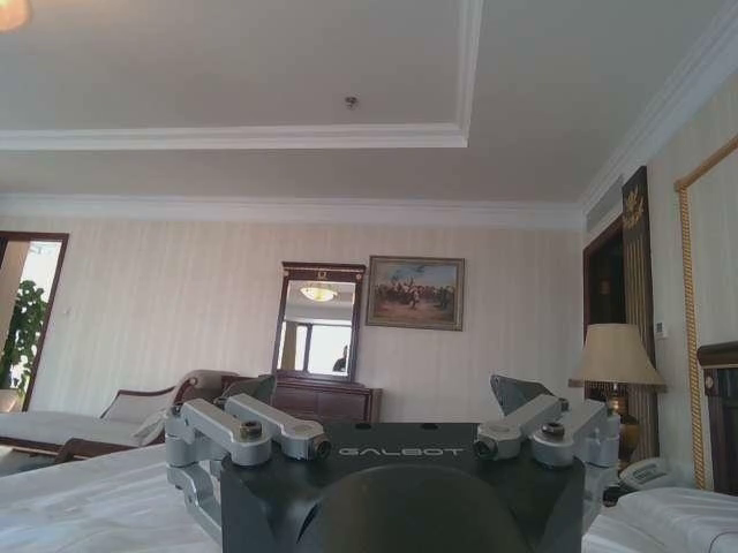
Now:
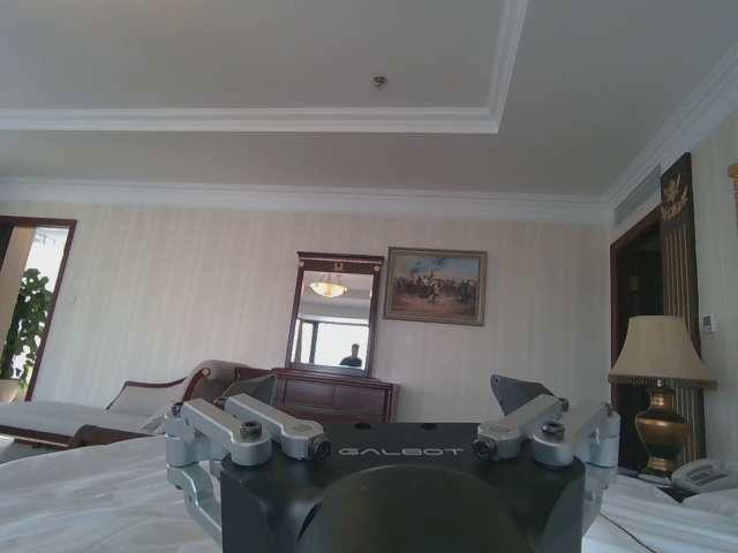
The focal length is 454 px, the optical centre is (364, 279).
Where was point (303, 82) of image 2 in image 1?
[279, 103]
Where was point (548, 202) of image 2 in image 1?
[523, 209]
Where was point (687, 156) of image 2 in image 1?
[643, 169]
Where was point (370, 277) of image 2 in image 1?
[353, 284]
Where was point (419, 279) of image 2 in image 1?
[399, 286]
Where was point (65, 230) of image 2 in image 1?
[58, 244]
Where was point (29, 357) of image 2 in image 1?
[26, 367]
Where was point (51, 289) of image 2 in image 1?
[46, 300]
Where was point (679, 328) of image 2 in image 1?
[633, 335]
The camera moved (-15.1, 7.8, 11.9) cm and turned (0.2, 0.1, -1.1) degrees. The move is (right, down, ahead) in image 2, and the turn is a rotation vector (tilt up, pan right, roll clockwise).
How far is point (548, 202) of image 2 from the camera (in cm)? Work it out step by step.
Same point in image 1: (523, 209)
Lens distortion: small
Without the rotation = (523, 209) rotated by (-0.2, -0.1, 1.1) degrees = (523, 214)
Shift in x = 523 - 548 = -25 px
Pixels from centre = 523 - 364 = 159 px
Depth = (focal length * move right - pixels from centre * move ahead) / shift = (454 * (-15.1) - 159 * 11.9) / (-25) = (-6855.4 - 1892.1) / (-25) = -8747.5 / (-25) = 349.9 cm
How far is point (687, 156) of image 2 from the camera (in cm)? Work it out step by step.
Same point in image 1: (643, 169)
Lens distortion: small
Without the rotation = (643, 169) rotated by (-0.2, -0.1, 1.1) degrees = (644, 176)
Shift in x = 644 - 687 = -43 px
Pixels from centre = 644 - 364 = 280 px
Depth = (focal length * move right - pixels from centre * move ahead) / shift = (454 * (-15.1) - 280 * 11.9) / (-43) = (-6855.4 - 3332) / (-43) = -10187.4 / (-43) = 236.9 cm
